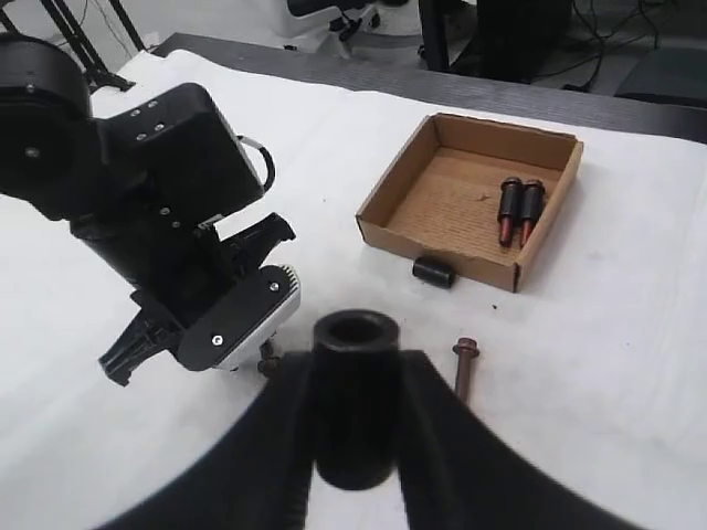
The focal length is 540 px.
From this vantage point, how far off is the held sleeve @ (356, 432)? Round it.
~11cm
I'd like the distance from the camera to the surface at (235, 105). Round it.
~72cm
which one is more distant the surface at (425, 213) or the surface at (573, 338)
the surface at (425, 213)
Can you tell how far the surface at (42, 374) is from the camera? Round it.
~50cm
